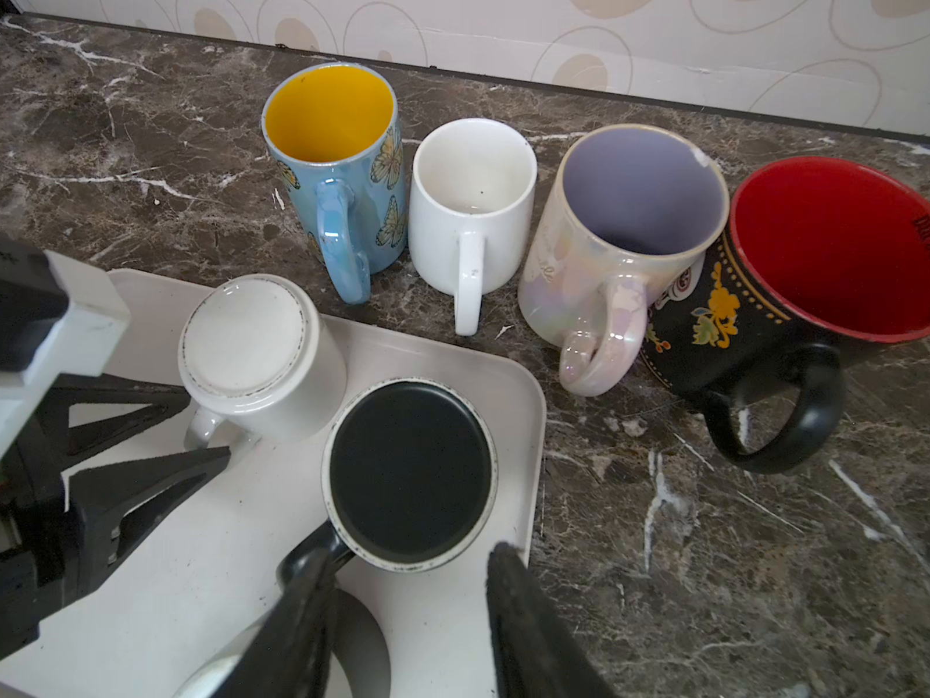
### In which direction, left or right, would the handle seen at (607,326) need to slide to be horizontally centred in this wrist-camera image?
left

### To bring the plain white mug seen at (476,161) to the blue butterfly mug seen at (328,117), is the motion to the right or to the left in the image?
left

### Is the Euclidean distance from the gripper fingertips to the red-lined black mug seen at (832,274) greater than 150 mm?
yes

### If the camera-carrying gripper advances 400 mm, do the fingertips travel past the point even with the blue butterfly mug seen at (328,117)?
yes

### If the gripper picked up the plain white mug seen at (476,161), would it bring it closer to the camera or farther from the camera to place it at the handle?
closer

### To get the blue butterfly mug seen at (328,117) to the red-lined black mug seen at (832,274), which way does it have to go in the frame: down or up?
down

### Assuming the red-lined black mug seen at (832,274) stays put, should the plain white mug seen at (476,161) be carried down or up in the picture to reach it?
down

### in the photo, does the handle have to go down or up to get to the plain white mug seen at (476,161)?
up

